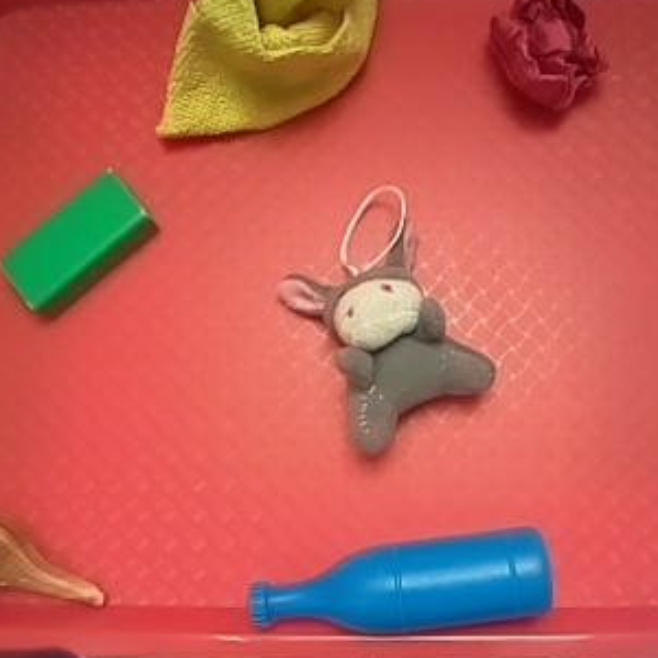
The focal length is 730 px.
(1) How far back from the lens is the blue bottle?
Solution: 26.6 centimetres
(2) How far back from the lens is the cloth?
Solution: 28.7 centimetres
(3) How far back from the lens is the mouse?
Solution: 26.8 centimetres
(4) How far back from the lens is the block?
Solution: 29.6 centimetres
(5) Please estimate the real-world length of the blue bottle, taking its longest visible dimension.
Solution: 11.3 centimetres
